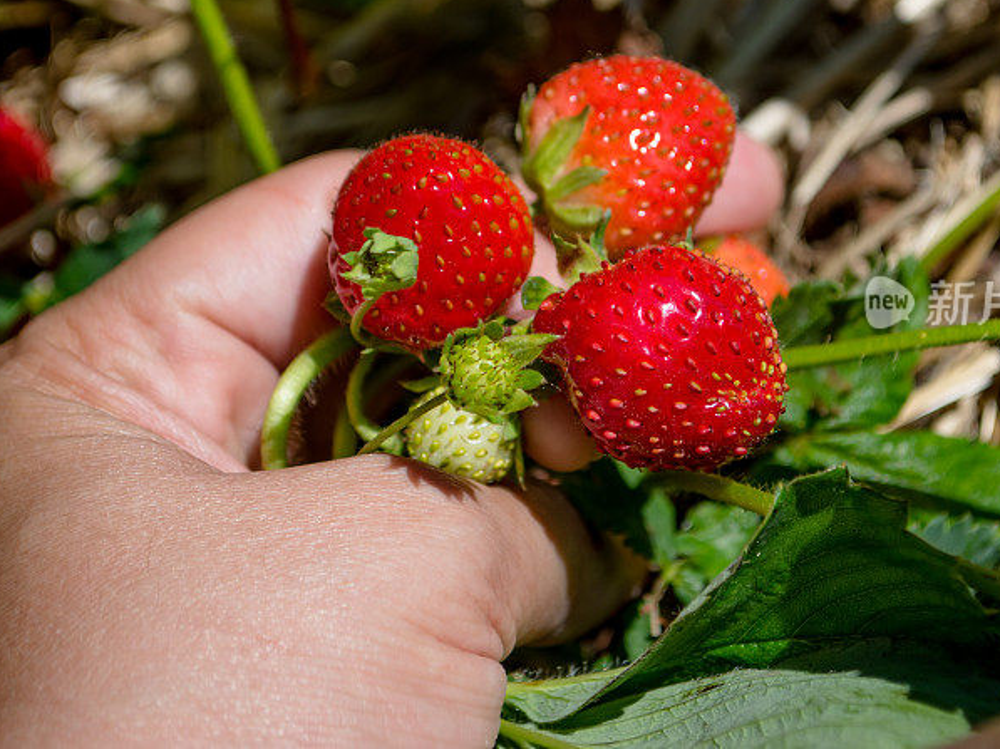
What gripper opening do I need for the ripe red strawberry near x=669, y=357? Reply in plain English. -> Looks like 1.1 inches.
How wide is the unripe green strawberry near x=491, y=369 where the fingers would close on it? Reply in plain English. -> Best guess: 0.5 inches.
dist the unripe green strawberry near x=491, y=369 to the ripe red strawberry near x=669, y=357? Reply in plain English. -> The distance is about 0.9 inches.
